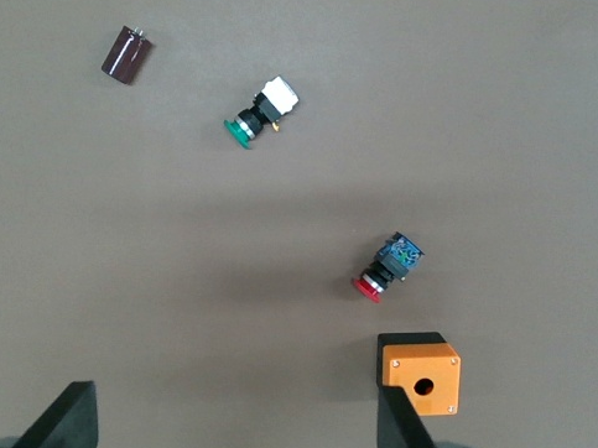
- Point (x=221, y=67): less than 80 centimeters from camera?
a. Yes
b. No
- a
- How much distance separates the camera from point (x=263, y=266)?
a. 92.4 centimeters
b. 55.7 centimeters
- b
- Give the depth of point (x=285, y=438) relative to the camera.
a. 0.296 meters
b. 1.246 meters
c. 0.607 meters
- c
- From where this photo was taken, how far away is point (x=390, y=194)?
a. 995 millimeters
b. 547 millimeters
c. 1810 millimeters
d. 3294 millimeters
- b
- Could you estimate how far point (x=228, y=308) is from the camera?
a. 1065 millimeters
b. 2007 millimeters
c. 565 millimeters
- c
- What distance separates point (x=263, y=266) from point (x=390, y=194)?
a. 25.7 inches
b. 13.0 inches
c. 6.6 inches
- c
